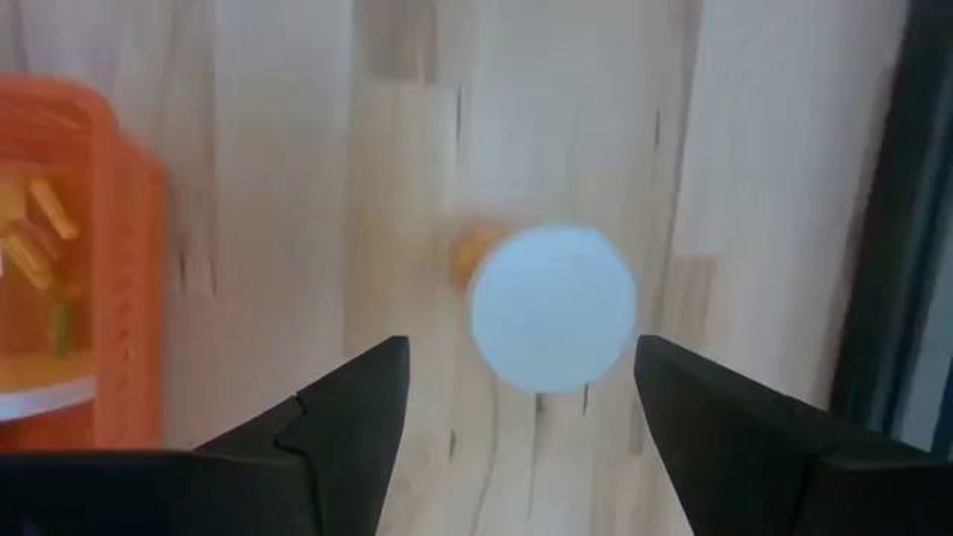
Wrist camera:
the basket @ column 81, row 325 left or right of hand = left
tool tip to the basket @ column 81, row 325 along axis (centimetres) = 4.9
